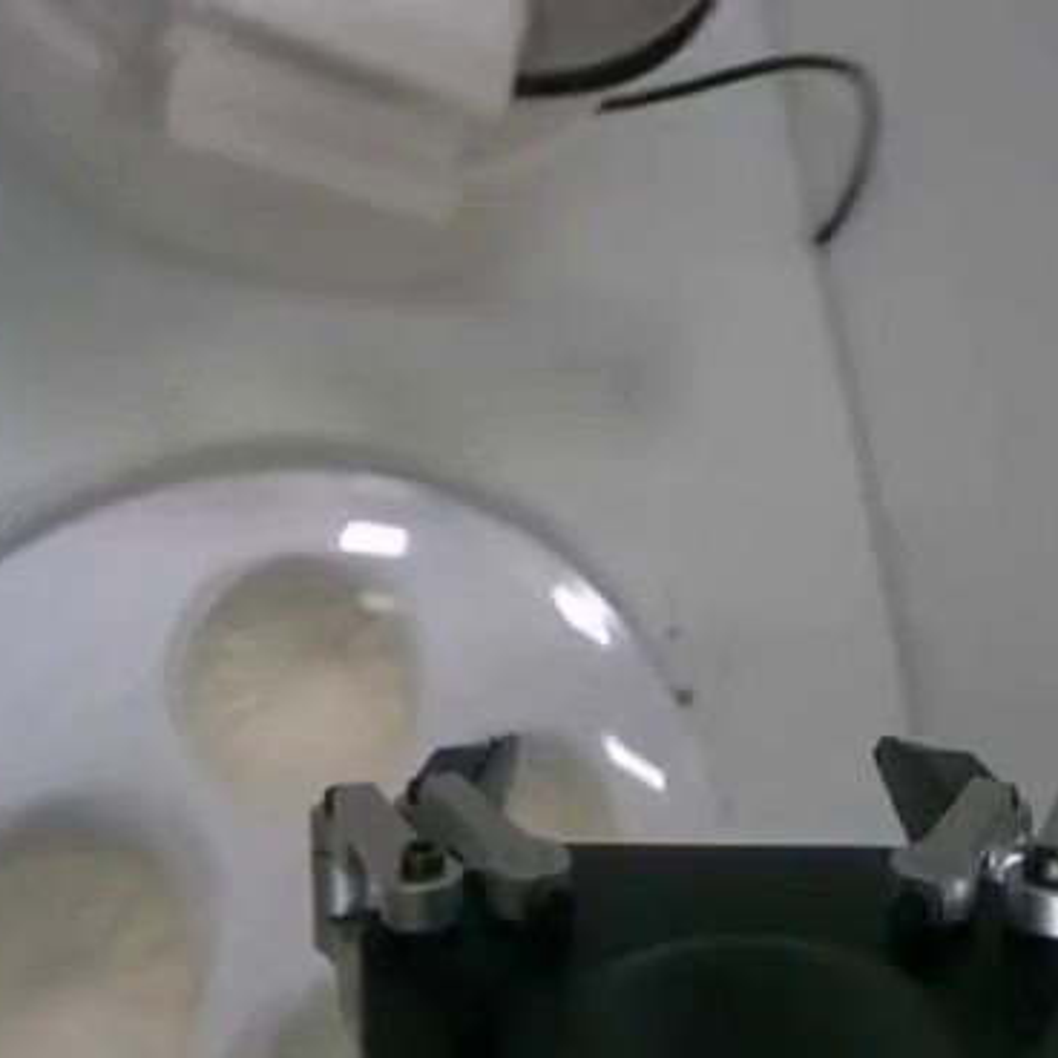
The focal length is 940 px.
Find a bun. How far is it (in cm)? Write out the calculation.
Position in the image: (294, 677)
Edges: (297, 559), (297, 803)
Span in pixels = 803 - 559 = 244 px
Real span ≈ 8.8 cm
Distance from the camera = focal length · real span / span in pixels = 940 · 8.8 / 244 = 33.9 cm
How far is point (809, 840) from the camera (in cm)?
44.2
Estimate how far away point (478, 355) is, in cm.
40.2
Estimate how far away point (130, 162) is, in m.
0.35
